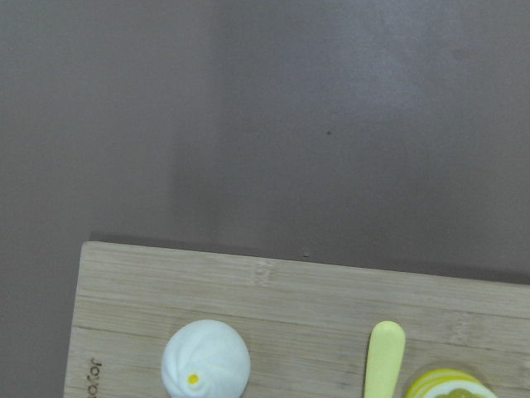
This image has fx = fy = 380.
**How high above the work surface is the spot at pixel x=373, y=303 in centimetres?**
It's 1.8 centimeters up.

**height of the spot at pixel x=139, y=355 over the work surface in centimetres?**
It's 1.8 centimeters up.

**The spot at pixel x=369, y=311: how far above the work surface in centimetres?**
It's 1.8 centimeters up.

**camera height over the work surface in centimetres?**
It's 29.3 centimeters up.

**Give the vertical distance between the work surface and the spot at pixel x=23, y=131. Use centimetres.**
Its height is 0.0 centimeters.

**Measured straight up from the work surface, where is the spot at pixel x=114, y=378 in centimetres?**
It's 1.8 centimeters up.

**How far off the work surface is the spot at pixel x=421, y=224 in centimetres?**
It's 0.0 centimeters up.

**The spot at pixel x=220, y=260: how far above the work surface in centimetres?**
It's 1.7 centimeters up.

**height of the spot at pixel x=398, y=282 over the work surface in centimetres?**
It's 1.7 centimeters up.

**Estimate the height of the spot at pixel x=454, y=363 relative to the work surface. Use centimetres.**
Its height is 1.8 centimeters.

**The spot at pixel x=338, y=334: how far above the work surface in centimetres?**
It's 1.8 centimeters up.

